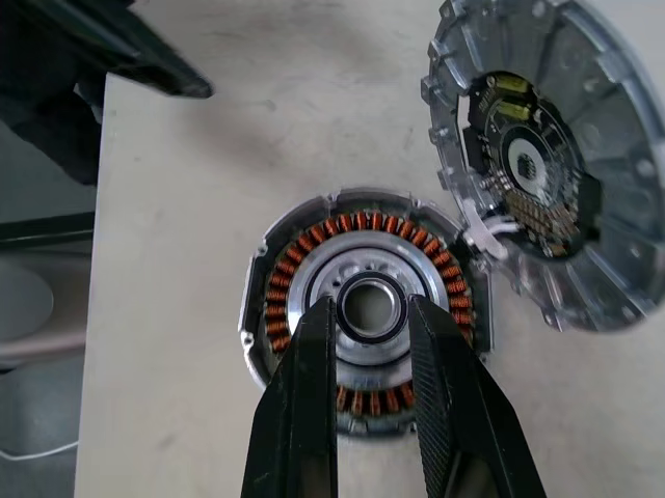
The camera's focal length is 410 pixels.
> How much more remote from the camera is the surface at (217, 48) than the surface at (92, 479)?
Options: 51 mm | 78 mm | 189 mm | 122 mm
78 mm
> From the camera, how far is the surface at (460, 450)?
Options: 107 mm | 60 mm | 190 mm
60 mm
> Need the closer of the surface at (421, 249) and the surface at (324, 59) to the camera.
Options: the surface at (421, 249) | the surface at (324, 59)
the surface at (421, 249)
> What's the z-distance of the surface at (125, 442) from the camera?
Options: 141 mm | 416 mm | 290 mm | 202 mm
141 mm
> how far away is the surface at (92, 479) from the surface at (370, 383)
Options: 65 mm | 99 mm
99 mm
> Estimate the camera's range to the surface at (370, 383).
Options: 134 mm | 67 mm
134 mm
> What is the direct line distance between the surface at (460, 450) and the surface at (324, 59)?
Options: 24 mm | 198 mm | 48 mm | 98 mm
198 mm
